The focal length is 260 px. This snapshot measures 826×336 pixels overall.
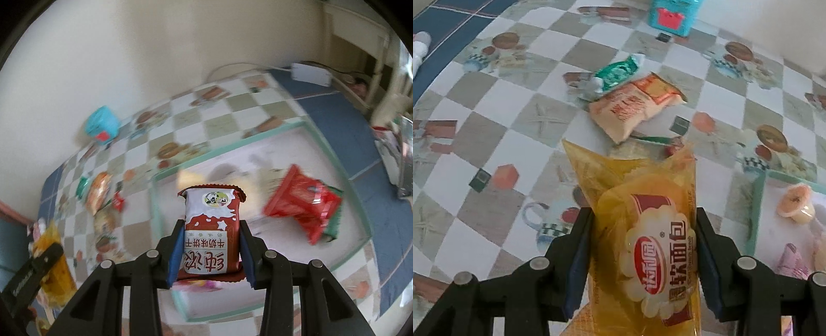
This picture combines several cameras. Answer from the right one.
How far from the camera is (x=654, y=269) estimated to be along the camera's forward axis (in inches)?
3.25

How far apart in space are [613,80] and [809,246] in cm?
30.5

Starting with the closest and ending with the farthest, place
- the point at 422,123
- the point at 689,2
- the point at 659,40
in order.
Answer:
the point at 422,123, the point at 689,2, the point at 659,40

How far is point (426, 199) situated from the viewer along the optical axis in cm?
24.4

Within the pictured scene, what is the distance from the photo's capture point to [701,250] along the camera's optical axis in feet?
0.297

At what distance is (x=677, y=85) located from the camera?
0.333m

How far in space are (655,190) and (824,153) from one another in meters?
0.362

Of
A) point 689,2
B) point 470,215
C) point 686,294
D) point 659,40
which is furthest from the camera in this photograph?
point 659,40

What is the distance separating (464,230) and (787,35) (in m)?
0.563

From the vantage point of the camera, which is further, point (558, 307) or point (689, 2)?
point (689, 2)

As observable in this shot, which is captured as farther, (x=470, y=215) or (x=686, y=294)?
(x=470, y=215)

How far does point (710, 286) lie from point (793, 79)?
0.436m

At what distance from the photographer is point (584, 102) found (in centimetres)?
31.3

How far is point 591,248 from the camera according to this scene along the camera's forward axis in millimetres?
101

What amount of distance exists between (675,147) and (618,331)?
0.715 feet

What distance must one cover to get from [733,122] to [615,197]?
0.273 meters

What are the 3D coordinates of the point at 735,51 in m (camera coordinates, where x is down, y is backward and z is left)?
(-0.194, -0.377, -0.193)

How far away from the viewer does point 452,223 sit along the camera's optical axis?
238 millimetres

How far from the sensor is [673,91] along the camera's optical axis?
0.286 m

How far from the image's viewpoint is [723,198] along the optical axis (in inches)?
10.65

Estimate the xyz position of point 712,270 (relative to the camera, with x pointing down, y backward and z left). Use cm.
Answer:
(3.4, -7.7, -3.0)

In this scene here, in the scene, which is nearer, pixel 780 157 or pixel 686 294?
pixel 686 294

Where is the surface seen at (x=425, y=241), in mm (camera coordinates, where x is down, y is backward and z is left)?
(86, -225, 219)
